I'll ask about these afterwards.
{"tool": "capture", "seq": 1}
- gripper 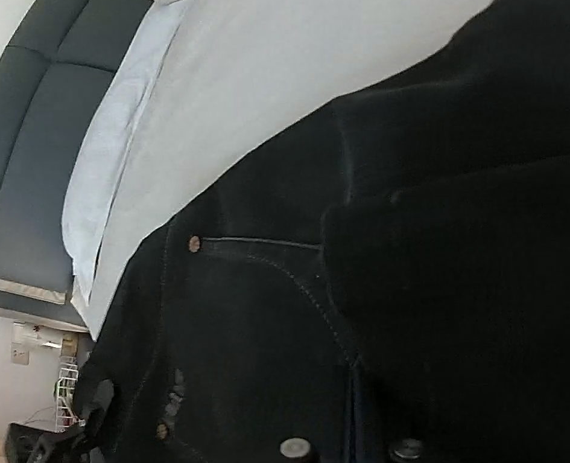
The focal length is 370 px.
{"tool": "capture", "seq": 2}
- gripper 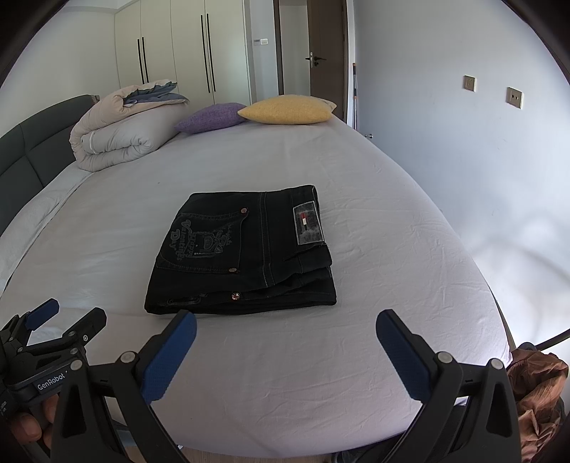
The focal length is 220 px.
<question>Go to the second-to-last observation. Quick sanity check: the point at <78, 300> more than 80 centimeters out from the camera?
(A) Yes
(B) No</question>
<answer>A</answer>
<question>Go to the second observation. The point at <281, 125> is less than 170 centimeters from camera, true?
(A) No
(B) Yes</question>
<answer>B</answer>
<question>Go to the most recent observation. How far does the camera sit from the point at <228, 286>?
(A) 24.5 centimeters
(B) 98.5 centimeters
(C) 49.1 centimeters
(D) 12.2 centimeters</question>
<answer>A</answer>
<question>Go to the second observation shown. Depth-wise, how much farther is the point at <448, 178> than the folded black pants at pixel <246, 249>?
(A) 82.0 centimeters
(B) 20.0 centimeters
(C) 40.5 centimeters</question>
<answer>A</answer>
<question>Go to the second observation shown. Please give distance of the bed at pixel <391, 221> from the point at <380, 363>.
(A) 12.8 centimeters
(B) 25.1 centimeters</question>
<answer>B</answer>
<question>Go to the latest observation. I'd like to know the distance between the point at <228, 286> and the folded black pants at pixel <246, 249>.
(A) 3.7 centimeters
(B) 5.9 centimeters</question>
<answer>B</answer>
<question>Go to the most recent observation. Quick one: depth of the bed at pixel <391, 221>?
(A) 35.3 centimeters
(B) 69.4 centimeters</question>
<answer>A</answer>
